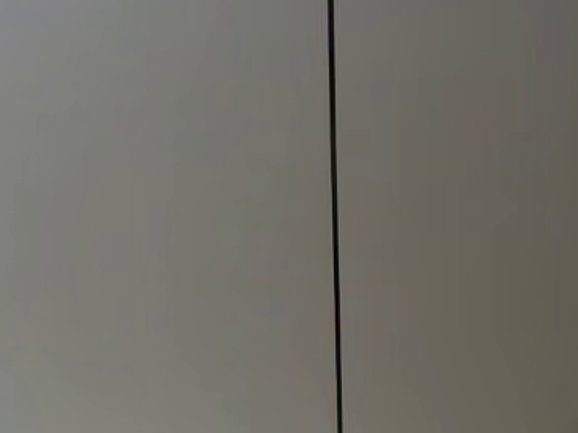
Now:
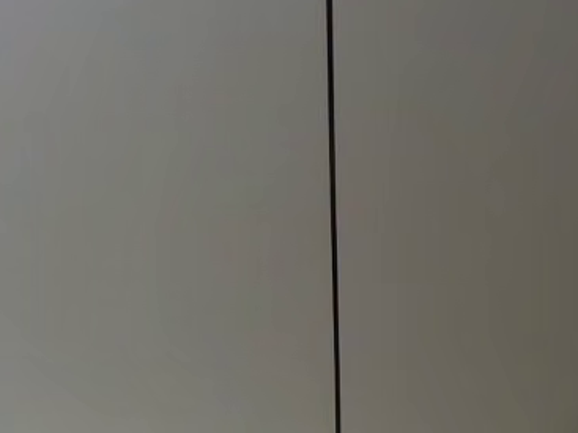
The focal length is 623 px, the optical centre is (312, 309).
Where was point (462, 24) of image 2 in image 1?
[462, 26]
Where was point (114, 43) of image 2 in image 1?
[115, 46]
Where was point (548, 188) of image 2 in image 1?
[549, 189]
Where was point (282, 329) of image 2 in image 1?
[283, 331]
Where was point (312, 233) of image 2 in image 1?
[313, 235]
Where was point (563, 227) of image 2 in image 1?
[563, 229]
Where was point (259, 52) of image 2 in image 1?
[259, 55]
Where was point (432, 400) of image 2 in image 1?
[433, 402]
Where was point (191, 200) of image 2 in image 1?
[192, 203]
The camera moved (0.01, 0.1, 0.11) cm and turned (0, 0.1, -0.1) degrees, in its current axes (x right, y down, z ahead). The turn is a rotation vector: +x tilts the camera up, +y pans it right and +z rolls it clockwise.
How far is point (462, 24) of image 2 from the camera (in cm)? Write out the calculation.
Same point in image 1: (462, 26)
Lens distortion: small
Corrected for the turn = (462, 26) rotated by (0, -0.1, 0.1) degrees = (461, 26)
Shift in y = 26 - 24 = 2 px, too small to triangulate
Depth ≈ 42.7 cm
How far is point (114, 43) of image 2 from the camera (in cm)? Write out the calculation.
Same point in image 1: (115, 46)
Lens distortion: small
Corrected for the turn = (115, 46) rotated by (0, -0.1, 0.1) degrees = (114, 46)
Shift in y = 46 - 43 = 3 px, too small to triangulate
Depth ≈ 44.2 cm
